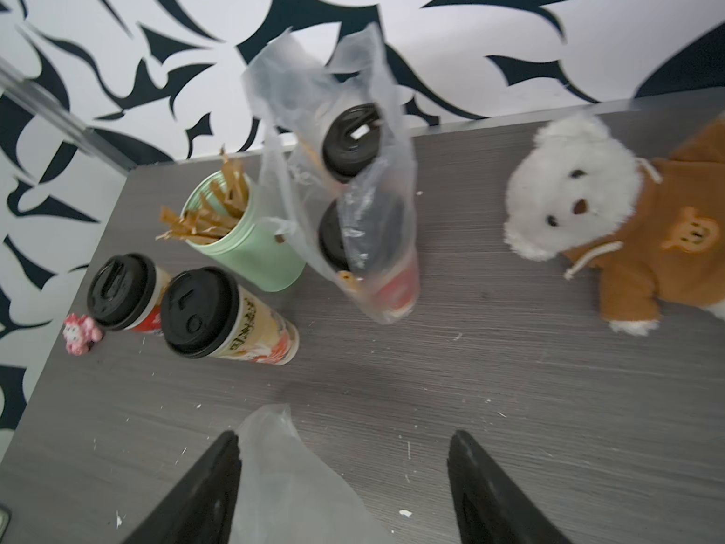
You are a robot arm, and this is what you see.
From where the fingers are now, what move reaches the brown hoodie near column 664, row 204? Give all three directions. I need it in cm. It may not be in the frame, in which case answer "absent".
28.9 centimeters right / 0.7 centimeters up / 22.2 centimeters forward.

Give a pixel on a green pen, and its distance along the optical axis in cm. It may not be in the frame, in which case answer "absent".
absent

